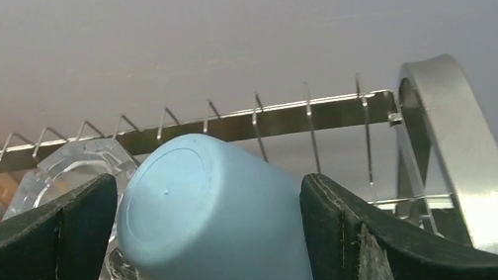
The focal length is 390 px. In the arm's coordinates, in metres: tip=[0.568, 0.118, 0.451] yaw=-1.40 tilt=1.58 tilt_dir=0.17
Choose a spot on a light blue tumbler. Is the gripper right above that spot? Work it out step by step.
Light blue tumbler: at (210, 231)
Where the gripper would land: (208, 180)
Offset right in the image ≈ 0.005 m
Offset up in the image ≈ -0.028 m
Image right, in the arm's axes = (cos(yaw), sin(yaw)) = (cos(-1.40), sin(-1.40)) = (0.170, -0.985)
Image up, in the arm's axes = (-sin(yaw), cos(yaw)) = (0.985, 0.170)
Move = offset right · image right + offset up · image up = 0.005 · (0.170, -0.985) + (-0.028) · (0.985, 0.170) = (-0.027, -0.010) m
Target = tip + move = (0.568, 0.118) + (-0.027, -0.010) = (0.541, 0.108) m
Distance to move = √((-0.027)² + (-0.010)²) = 0.029 m
Lined up (within 0.02 m)? 0.029 ≥ 0.02, so no
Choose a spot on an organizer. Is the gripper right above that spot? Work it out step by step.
Organizer: at (434, 117)
Where the gripper would land: (208, 180)
Offset right in the image ≈ 0.090 m
Offset up in the image ≈ 0.020 m
Image right, in the arm's axes = (cos(yaw), sin(yaw)) = (cos(-1.40), sin(-1.40)) = (0.170, -0.985)
Image up, in the arm's axes = (-sin(yaw), cos(yaw)) = (0.985, 0.170)
Move = offset right · image right + offset up · image up = 0.090 · (0.170, -0.985) + 0.020 · (0.985, 0.170) = (0.035, -0.085) m
Target = tip + move = (0.568, 0.118) + (0.035, -0.085) = (0.603, 0.033) m
Distance to move = √(0.035² + (-0.085)²) = 0.092 m
Lined up (within 0.02 m)? 0.092 ≥ 0.02, so no
